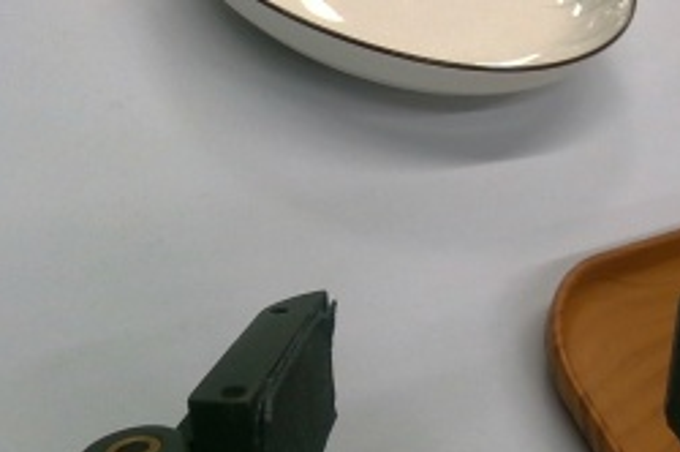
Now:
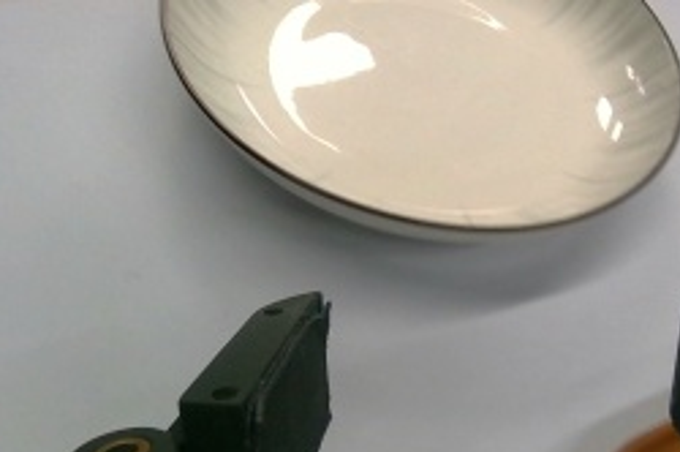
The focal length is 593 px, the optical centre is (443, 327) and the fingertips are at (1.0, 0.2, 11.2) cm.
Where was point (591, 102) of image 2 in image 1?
out of view
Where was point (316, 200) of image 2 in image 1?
[303, 43]
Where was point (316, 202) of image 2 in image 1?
[303, 48]
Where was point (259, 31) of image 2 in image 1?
out of view
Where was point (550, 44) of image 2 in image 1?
out of view
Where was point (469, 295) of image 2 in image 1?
[446, 151]
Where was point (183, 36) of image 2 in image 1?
out of view
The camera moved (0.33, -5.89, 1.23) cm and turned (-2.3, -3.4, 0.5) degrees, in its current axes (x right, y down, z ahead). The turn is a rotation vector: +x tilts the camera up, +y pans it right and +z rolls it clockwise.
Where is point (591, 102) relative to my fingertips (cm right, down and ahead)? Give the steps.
Match in image 1: out of view, so can't triangulate
Estimated depth ≈ 23.9 cm
Right of the camera = (x - centre x) × depth / focal length = (591 - 443) × 23.9 / 593 = 6.0 cm
Down from the camera = (y - centre y) × depth / focal length = (102 - 327) × 23.9 / 593 = -9.1 cm
From the fingertips = (right, down, depth) - fingertips = (6.0, -9.1, 23.9) - (1.0, 0.2, 11.2) = (5.0, -9.3, 12.7) cm
Between the fingers? no
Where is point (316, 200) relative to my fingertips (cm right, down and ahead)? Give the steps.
Match in image 1: (303, 43)
Lens distortion: small
Without the rotation = (303, 43) rotated by (2.3, 3.4, -0.5) degrees = (335, 18)
Disparity in y = 18 - 200 = -182 px
Pixels from centre = 18 - 327 = -309 px
Depth = (focal length × move down - pixels from centre × move ahead) / disparity = (593 × (-5.89) - (-309) × 1.23) / (-182) = (-3492.77 - (-380.07)) / (-182) = -3112.7 / (-182) = 17.1 cm
Right of the camera = (x - centre x) × depth / focal length = (316 - 443) × 17.1 / 593 = -3.7 cm
Down from the camera = (y - centre y) × depth / focal length = (200 - 327) × 17.1 / 593 = -3.7 cm
From the fingertips = (right, down, depth) - fingertips = (-3.7, -3.7, 17.1) - (1.0, 0.2, 11.2) = (-4.7, -3.9, 5.9) cm
Between the fingers? no
